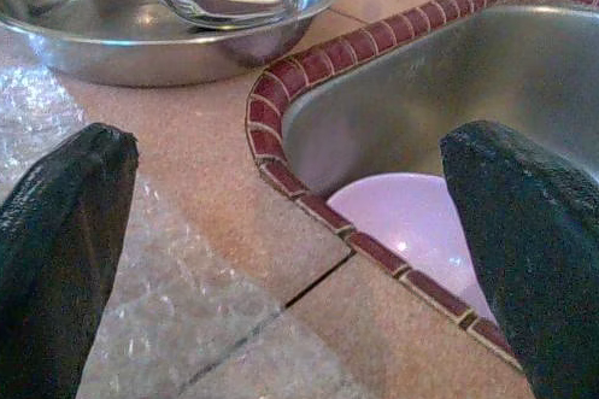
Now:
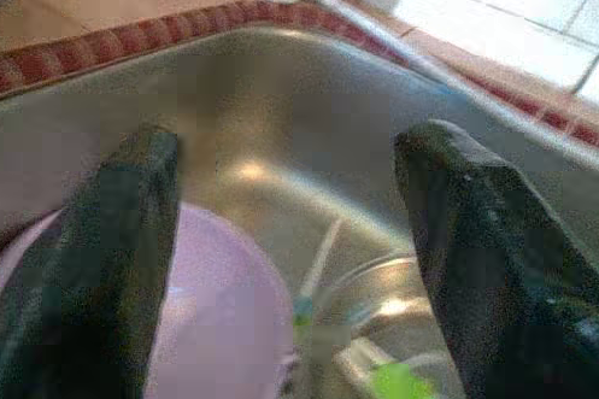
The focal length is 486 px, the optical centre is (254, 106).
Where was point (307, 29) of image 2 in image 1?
[557, 3]
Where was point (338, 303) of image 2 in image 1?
out of view
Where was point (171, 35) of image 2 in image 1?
[430, 21]
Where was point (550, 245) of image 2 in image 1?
on the gripper
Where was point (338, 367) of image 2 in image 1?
out of view
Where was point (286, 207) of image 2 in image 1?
hidden
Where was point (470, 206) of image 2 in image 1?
on the gripper
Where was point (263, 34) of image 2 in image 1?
[510, 12]
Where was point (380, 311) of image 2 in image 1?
out of view
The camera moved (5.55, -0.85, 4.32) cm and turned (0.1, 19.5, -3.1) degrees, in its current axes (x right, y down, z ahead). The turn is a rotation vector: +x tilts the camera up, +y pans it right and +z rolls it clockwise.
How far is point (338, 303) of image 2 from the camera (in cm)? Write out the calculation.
Same point in image 1: out of view, so can't triangulate
Depth by eye: about 25.0 cm
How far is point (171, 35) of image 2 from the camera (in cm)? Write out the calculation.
Same point in image 1: (430, 21)
Lens distortion: small
Corrected for the turn = (430, 21) rotated by (-0.1, -19.5, 3.1) degrees = (261, 32)
Shift in x = 261 - 171 = 90 px
Pixels from centre = 261 - 254 = 7 px
Depth = (focal length * move right - pixels from centre * move ahead) / shift = (486 * 5.55 - 7 * 4.32) / 90 = (2697.3 - 30.24) / 90 = 2667.06 / 90 = 29.6 cm
